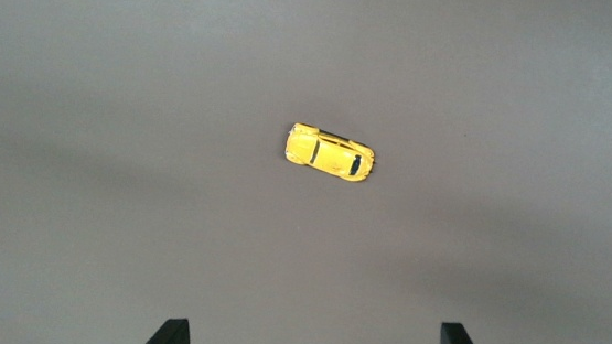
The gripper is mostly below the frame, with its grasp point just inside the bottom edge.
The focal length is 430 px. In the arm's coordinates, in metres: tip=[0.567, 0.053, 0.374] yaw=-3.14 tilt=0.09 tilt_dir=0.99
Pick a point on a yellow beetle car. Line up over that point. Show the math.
Yellow beetle car: pixel (345, 158)
Where the gripper would land: (349, 171)
Gap right in the image ≈ -0.004 m
Gap up in the image ≈ 0.016 m
Image right, in the arm's axes = (cos(yaw), sin(yaw)) = (cos(-3.14), sin(-3.14)) = (-1.000, -0.002)
Image up, in the arm's axes = (-sin(yaw), cos(yaw)) = (0.002, -1.000)
Move = gap right × image right + gap up × image up = -0.004 × (-1.000, -0.002) + 0.016 × (0.002, -1.000) = (0.004, -0.016) m
New position = tip + move = (0.567, 0.053) + (0.004, -0.016) = (0.571, 0.037) m
Length of the move = √(0.004² + (-0.016)²) = 0.016 m
Lined up to begin with (within 0.02 m)? 0.016 < 0.02, so yes
